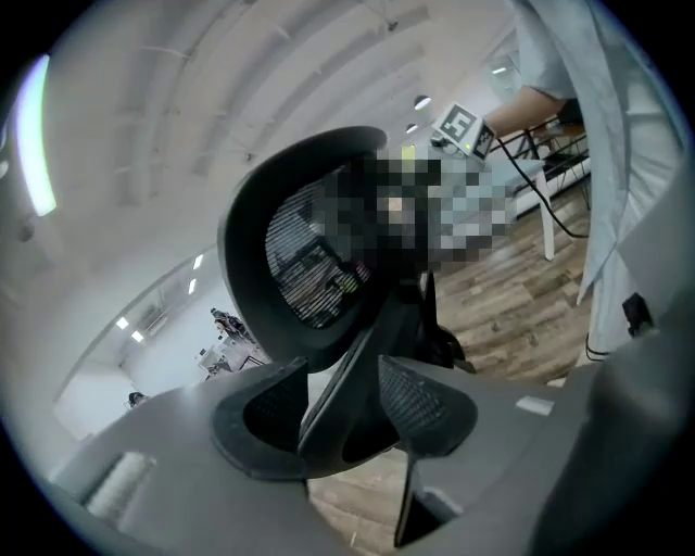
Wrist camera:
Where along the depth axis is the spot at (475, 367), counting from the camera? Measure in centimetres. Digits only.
78.1

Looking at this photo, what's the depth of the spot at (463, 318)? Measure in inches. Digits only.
42.8

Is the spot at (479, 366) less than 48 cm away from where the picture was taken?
No.

